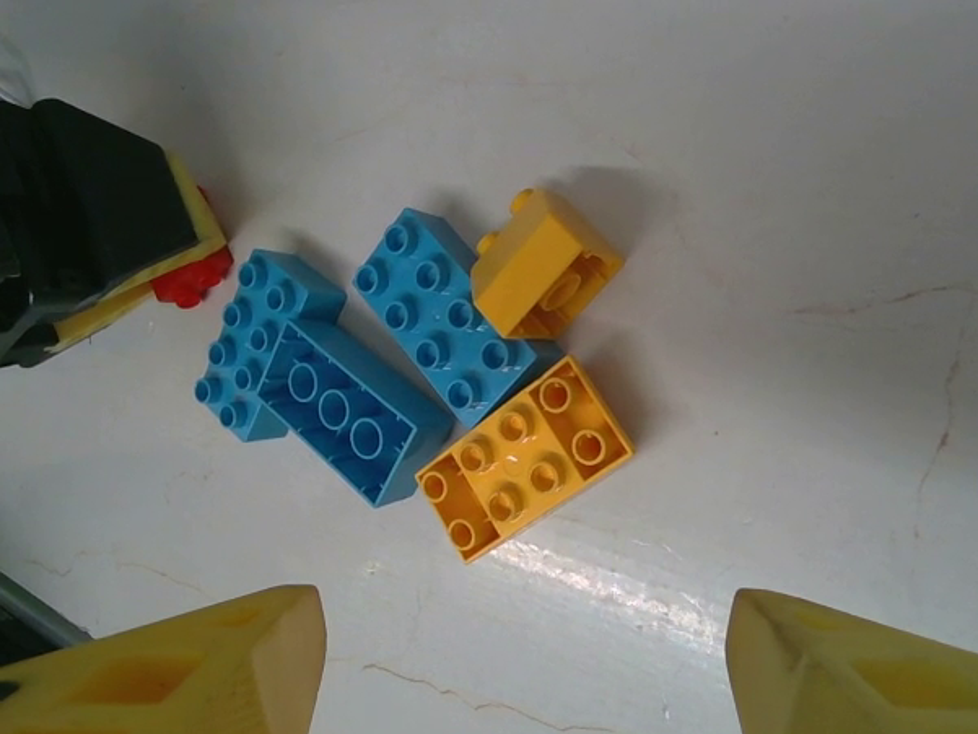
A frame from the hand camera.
### tool tip to the loose blue bricks at x=336, y=399, distance please
~134 millimeters

